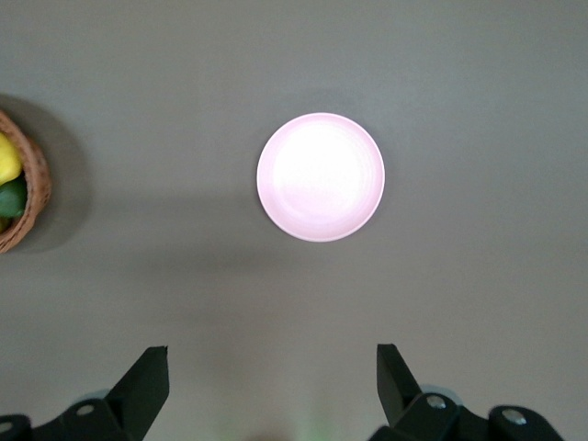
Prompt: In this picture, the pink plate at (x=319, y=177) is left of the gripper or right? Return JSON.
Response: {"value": "right"}

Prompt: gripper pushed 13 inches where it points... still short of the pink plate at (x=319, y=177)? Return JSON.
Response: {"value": true}

